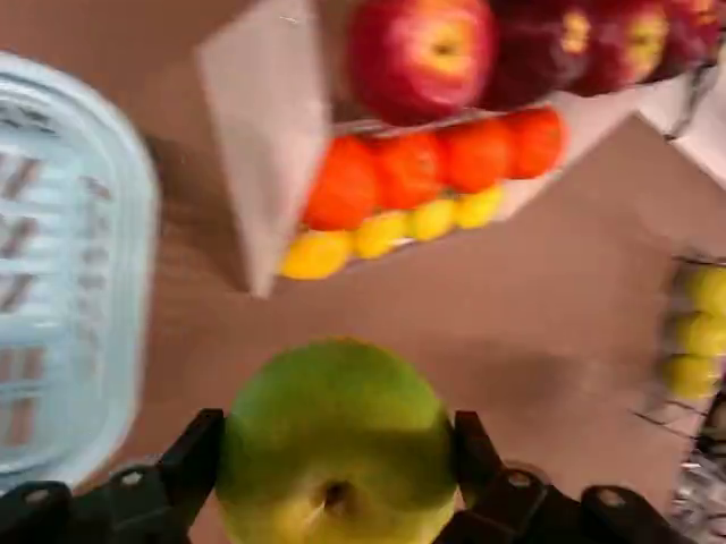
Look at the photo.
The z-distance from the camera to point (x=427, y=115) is 240 mm.
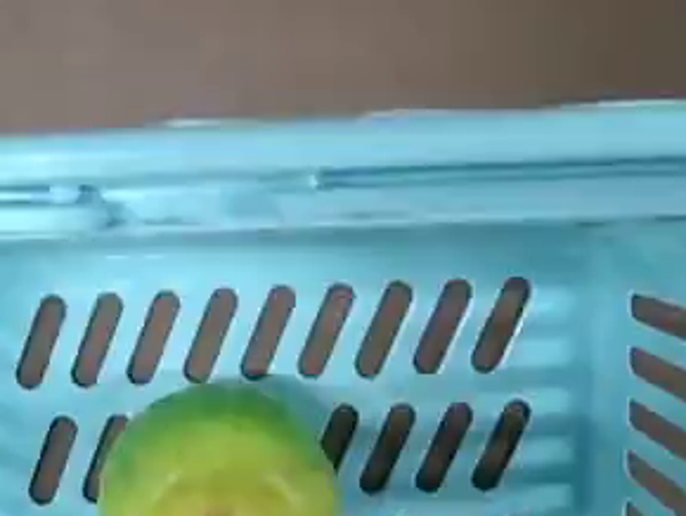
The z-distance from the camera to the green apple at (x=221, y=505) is 285 mm.
